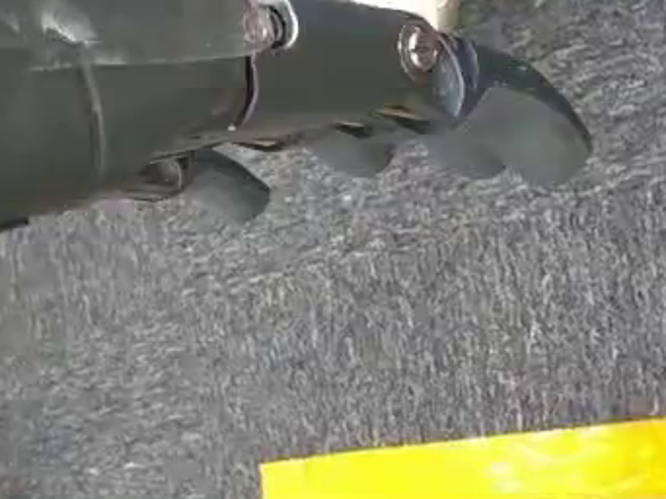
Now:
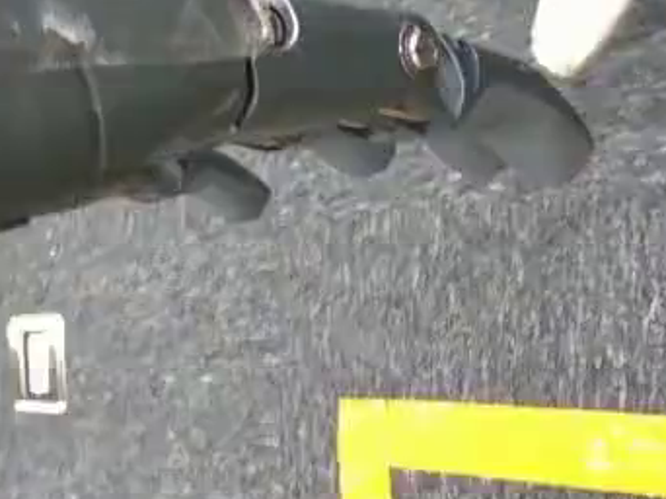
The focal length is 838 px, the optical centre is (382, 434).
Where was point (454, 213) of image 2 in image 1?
[342, 273]
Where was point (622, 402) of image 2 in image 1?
[519, 423]
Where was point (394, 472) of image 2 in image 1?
out of view
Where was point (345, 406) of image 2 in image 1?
[266, 470]
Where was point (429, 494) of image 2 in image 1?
out of view
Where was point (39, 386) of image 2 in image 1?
out of view
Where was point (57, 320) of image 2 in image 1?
out of view
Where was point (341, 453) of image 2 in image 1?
out of view
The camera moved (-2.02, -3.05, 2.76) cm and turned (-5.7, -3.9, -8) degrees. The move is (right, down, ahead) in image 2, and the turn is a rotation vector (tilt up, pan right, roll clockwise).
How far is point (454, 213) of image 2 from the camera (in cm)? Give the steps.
Same point in image 1: (342, 273)
Lens distortion: small
With the camera's turn undone = (342, 273) rotated by (5.7, 3.9, 8) degrees = (428, 185)
Parallax in y = 185 - 213 = -28 px
Pixels from centre = 185 - 434 = -249 px
Depth = (focal length × move down - pixels from centre × move ahead) / parallax = (838 × (-3.05) - (-249) × 2.76) / (-28) = (-2555.9 - (-687.24)) / (-28) = -1868.66 / (-28) = 66.7 cm
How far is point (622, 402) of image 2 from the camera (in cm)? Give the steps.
Same point in image 1: (519, 423)
Lens distortion: small
With the camera's turn undone = (519, 423) rotated by (5.7, 3.9, 8) degrees = (585, 362)
Parallax in y = 362 - 402 = -40 px
Pixels from centre = 362 - 434 = -72 px
Depth = (focal length × move down - pixels from centre × move ahead) / parallax = (838 × (-3.05) - (-72) × 2.76) / (-40) = (-2555.9 - (-198.72)) / (-40) = -2357.18 / (-40) = 58.9 cm
